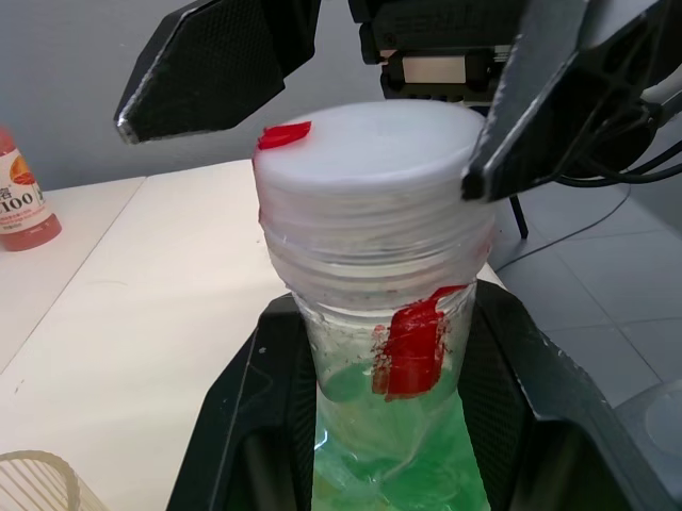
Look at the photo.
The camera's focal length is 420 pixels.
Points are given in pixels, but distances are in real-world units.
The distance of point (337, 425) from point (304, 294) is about 0.032 metres.
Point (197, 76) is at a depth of 0.081 metres.
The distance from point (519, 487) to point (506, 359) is 0.019 metres.
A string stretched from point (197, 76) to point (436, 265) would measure 0.059 metres.
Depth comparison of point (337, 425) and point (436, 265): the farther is point (337, 425).
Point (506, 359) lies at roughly 0.061 metres from the camera.
